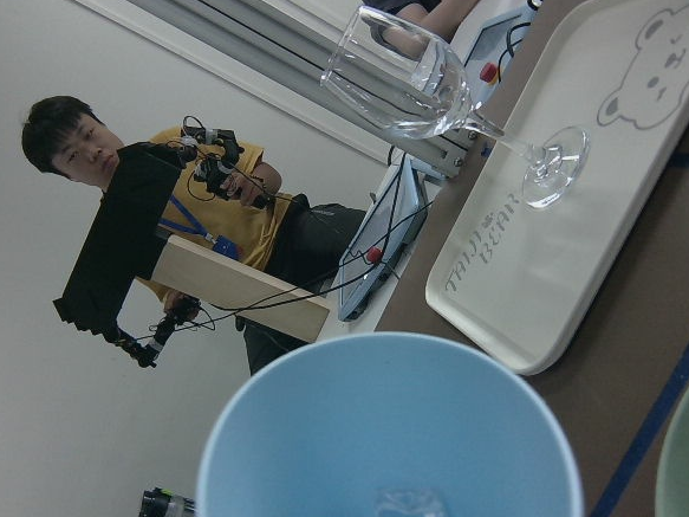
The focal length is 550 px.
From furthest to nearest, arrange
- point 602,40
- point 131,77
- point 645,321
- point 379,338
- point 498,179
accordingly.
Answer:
1. point 131,77
2. point 498,179
3. point 602,40
4. point 645,321
5. point 379,338

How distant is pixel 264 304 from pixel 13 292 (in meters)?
1.650

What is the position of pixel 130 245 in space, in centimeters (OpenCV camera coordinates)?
(-45.4, -2.8, 117.0)

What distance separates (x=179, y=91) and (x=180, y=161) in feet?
4.287

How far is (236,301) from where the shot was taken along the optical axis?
123.6 cm

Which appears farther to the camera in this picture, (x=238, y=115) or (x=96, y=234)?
(x=238, y=115)

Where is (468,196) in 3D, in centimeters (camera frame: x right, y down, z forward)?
(12.1, -6.0, 53.5)

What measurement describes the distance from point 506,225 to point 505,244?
0.020 metres

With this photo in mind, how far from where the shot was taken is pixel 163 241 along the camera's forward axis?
1182mm

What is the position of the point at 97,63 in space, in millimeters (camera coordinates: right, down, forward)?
(-1010, -798, 2256)

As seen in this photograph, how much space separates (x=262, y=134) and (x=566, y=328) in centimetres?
224.1

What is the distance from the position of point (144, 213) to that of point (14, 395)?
69.40 inches

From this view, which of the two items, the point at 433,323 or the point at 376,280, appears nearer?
the point at 433,323

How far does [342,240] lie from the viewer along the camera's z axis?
1.427 metres

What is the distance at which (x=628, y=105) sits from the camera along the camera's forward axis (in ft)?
1.267

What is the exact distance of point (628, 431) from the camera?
0.907ft

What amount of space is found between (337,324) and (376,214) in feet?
0.812

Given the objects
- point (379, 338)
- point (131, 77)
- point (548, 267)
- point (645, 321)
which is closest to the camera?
point (379, 338)

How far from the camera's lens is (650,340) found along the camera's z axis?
287 mm

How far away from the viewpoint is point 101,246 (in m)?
1.158

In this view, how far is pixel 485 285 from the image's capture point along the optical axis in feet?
1.514

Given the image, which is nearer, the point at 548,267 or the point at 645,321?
the point at 645,321

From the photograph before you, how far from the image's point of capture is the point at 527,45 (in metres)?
0.597
